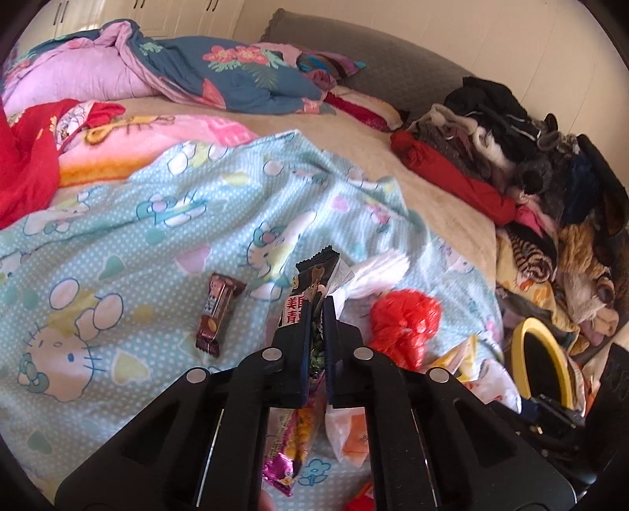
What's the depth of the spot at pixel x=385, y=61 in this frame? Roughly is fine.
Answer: 1114 millimetres
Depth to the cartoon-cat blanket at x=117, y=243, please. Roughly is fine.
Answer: 174 millimetres
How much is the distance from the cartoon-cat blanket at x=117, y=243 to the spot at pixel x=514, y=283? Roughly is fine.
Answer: 1078 millimetres
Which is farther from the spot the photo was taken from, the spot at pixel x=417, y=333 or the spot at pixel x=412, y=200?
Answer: The spot at pixel x=412, y=200
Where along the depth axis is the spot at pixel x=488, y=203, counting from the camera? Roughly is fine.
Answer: 676 millimetres
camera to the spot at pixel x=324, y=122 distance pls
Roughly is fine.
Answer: 775 millimetres
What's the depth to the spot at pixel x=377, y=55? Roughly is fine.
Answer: 1121 millimetres
